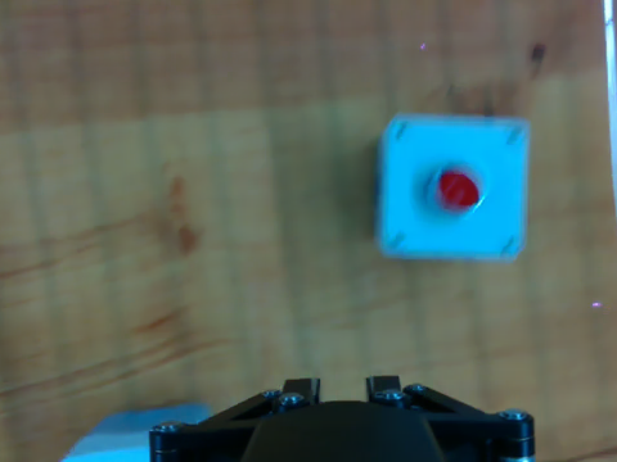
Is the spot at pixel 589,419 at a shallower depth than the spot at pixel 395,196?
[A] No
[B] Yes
[A]
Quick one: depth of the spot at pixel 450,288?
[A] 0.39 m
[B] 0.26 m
[A]
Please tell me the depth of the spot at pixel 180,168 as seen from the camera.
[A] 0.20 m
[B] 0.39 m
[B]
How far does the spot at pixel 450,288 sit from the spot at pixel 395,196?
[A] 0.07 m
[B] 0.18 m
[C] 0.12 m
[C]
